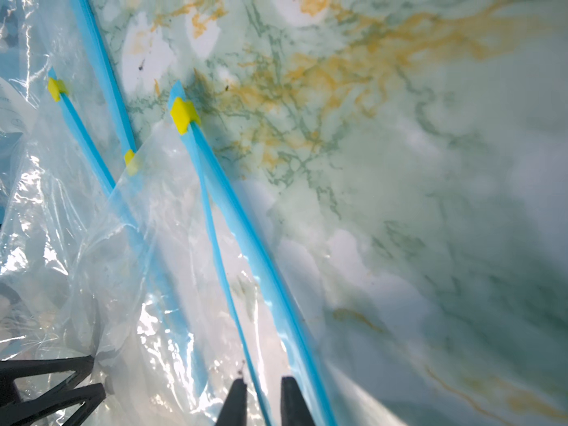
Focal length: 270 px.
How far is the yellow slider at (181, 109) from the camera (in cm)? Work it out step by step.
Physical size ≈ 1.5 cm
Opposite edges: (176, 98), (189, 124)
Apparent size = √((189 - 176)² + (124 - 98)²) = 29 px
Distance = focal length · physical size / apparent size = 270 · 1.5 / 29 = 14.0 cm
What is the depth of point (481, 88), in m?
0.07
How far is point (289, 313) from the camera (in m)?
0.11
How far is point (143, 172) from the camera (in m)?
0.16
